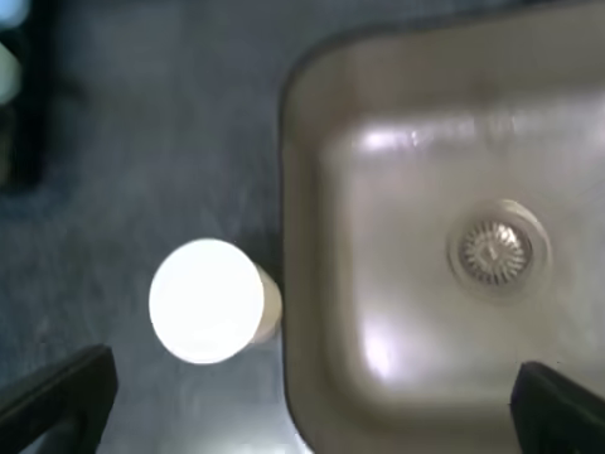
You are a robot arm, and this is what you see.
### How far is it, along the gripper's heading, from the fingertips to the white cup near (216,295) in centimeters?
About 12.8 centimeters.

### Relative to the gripper, how far over to the left or right is the white cup near (216,295) in centimeters?
6.2 centimeters left.

